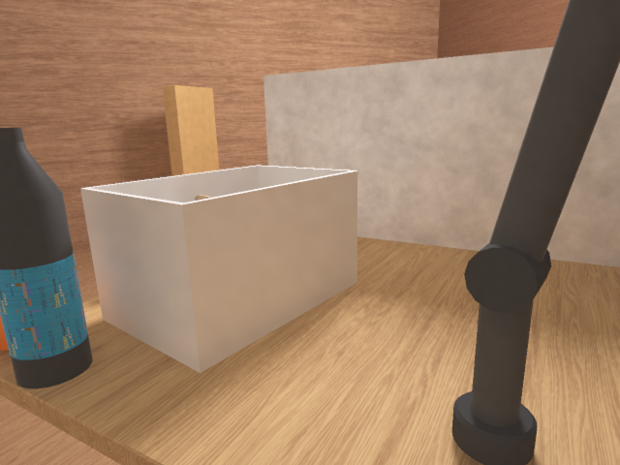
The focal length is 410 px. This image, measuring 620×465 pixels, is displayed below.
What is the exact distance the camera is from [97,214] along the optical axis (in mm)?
617

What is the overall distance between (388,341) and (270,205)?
259 mm

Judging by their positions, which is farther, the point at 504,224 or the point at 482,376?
the point at 482,376

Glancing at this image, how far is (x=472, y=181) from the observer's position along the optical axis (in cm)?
96.4

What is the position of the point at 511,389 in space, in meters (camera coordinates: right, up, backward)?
(0.178, -0.139, -0.366)

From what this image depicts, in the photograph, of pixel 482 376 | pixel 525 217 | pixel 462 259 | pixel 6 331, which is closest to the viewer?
pixel 525 217

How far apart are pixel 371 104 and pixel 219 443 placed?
2.813 feet

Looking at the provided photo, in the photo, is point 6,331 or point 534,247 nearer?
point 534,247

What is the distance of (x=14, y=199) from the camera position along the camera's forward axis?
0.455 m

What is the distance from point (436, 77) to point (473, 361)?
0.671 metres

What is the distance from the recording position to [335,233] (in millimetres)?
734

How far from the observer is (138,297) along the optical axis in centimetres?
59.3

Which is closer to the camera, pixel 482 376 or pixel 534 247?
pixel 534 247

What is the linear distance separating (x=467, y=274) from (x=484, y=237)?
0.687 meters

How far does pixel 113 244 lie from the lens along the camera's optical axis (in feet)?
1.983

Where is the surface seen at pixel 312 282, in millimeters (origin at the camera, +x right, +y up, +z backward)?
(4, -84, -699)

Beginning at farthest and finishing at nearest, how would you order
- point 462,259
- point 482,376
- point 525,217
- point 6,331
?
1. point 462,259
2. point 6,331
3. point 482,376
4. point 525,217

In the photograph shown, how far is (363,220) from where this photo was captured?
3.690ft

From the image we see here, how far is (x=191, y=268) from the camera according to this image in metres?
0.498

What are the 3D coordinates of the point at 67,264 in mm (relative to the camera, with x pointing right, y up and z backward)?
(-299, -40, -509)

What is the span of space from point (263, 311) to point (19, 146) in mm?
368

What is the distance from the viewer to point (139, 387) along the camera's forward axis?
505 mm
